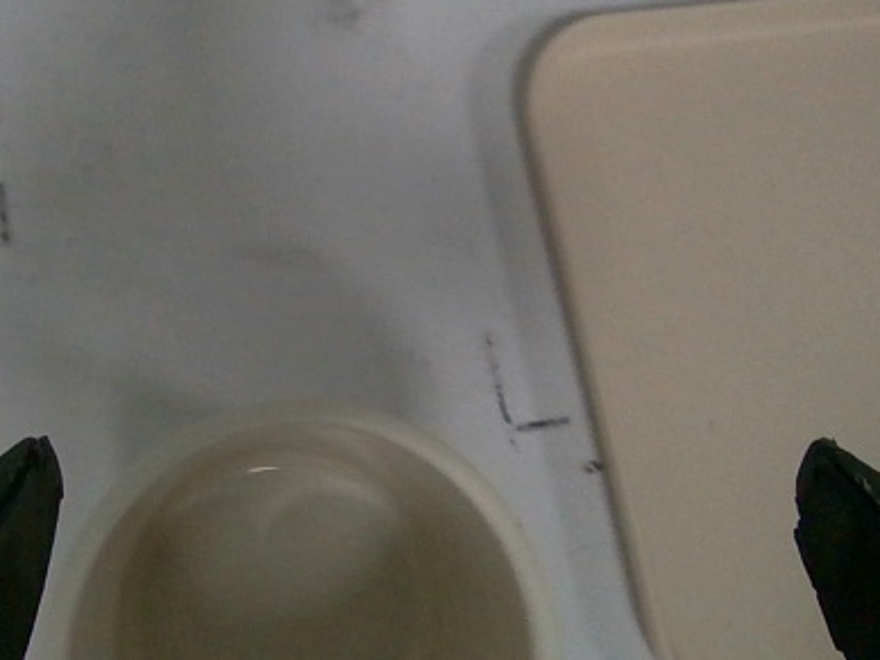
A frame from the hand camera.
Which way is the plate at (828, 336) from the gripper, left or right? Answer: My answer: right.
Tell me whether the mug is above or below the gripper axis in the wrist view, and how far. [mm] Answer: 133 millimeters down relative to the gripper axis.
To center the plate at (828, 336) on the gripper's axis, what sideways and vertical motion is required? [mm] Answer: It's 146 millimeters to the right and 92 millimeters down.
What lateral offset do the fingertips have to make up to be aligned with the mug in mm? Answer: It's 14 millimeters to the left.
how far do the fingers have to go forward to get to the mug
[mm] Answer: Still 84 millimeters.
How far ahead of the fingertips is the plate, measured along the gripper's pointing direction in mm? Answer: Around 152 millimeters to go.
